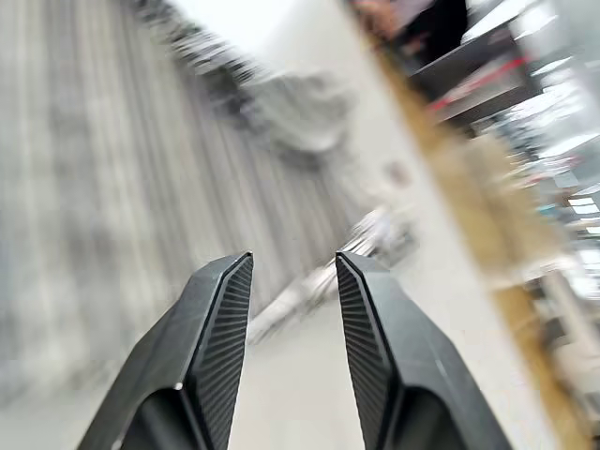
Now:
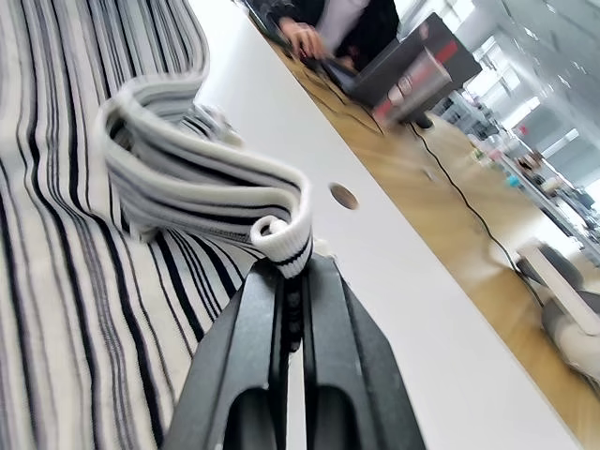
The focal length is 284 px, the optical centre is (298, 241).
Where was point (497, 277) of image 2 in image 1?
[510, 288]
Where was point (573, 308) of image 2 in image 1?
[574, 331]
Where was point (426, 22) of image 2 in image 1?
[504, 29]
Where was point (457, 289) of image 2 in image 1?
[474, 286]
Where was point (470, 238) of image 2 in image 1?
[493, 248]
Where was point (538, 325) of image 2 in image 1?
[537, 339]
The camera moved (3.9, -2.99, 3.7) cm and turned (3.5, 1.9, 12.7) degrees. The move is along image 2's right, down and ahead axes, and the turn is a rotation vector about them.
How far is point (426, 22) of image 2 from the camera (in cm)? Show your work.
In image 1: (504, 29)
Lens distortion: small
Without the rotation = (504, 29) rotated by (-3.5, -1.9, -12.7) degrees = (435, 23)
Parallax in x = 435 − 426 = 9 px, too small to triangulate
Depth by eye ≈ 57.8 cm
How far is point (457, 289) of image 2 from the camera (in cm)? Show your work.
In image 1: (474, 286)
Lens distortion: small
Without the rotation = (474, 286) rotated by (-3.5, -1.9, -12.7) degrees = (470, 264)
Parallax in y = 264 − 289 = -25 px
Pixels from centre = 264 − 241 = 23 px
Depth = (focal length × move down − pixels from centre × move ahead) ÷ parallax = (284 × (-2.99) − 23 × 3.7) ÷ (-25) = (-849.16 − 85.1) ÷ (-25) = -934.26 ÷ (-25) = 37.4 cm
